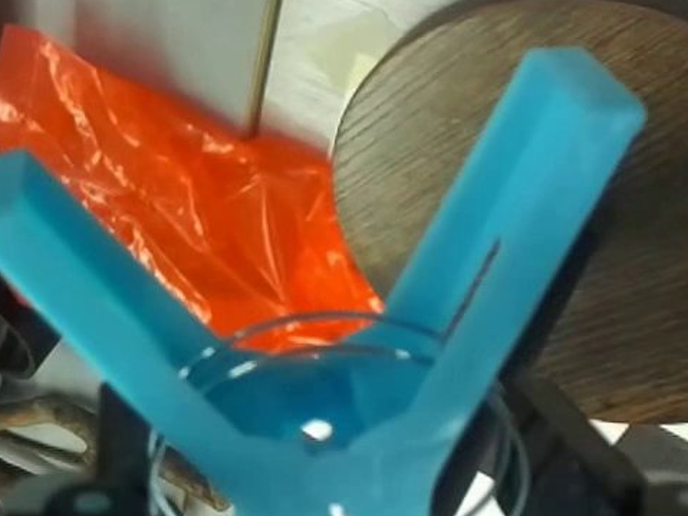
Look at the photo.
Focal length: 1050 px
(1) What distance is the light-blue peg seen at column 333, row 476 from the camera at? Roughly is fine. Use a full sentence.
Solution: The z-distance from the camera to the light-blue peg seen at column 333, row 476 is 17 cm.
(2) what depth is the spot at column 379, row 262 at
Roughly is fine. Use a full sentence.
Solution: Measured from the camera, the spot at column 379, row 262 is 40 cm away.
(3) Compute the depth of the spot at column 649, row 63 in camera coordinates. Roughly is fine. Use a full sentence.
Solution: The z-distance from the camera to the spot at column 649, row 63 is 32 cm.
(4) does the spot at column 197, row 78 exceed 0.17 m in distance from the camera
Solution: Yep.
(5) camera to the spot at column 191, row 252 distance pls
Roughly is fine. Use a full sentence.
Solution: In this image, the depth of the spot at column 191, row 252 is roughly 44 cm.
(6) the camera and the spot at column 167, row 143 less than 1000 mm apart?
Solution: Yep.
